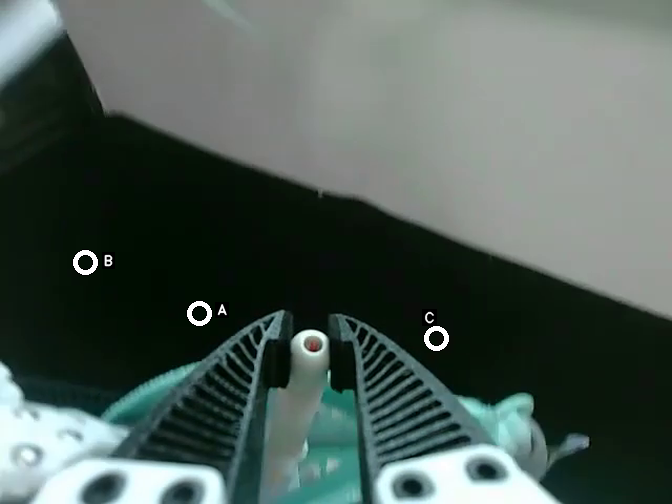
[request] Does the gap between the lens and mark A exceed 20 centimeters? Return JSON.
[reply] {"result": true}
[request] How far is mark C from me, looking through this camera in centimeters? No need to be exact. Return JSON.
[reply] {"result_cm": 39}
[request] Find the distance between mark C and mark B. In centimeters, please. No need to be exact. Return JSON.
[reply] {"result_cm": 34}
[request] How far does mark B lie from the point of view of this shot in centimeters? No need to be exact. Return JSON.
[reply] {"result_cm": 46}
